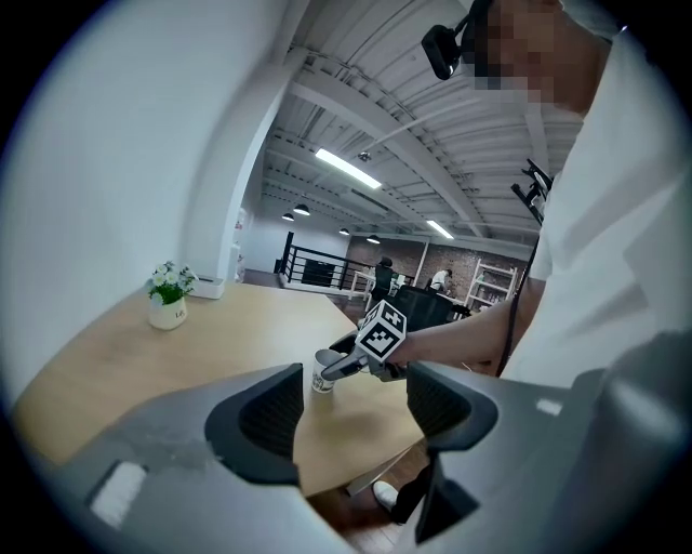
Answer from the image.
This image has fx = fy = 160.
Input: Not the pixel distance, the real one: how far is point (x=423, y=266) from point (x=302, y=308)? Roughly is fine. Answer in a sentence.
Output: Measured in 3D, the distance from point (x=423, y=266) to point (x=302, y=308) is 4.6 m.
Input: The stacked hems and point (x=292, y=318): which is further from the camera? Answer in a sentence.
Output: I can't find the stacked hems in this picture.
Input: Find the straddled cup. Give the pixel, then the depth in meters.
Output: (x=319, y=366), 0.3 m
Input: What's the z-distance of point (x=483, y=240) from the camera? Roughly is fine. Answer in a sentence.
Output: From the viewpoint of this photo, point (x=483, y=240) is 3.5 m away.
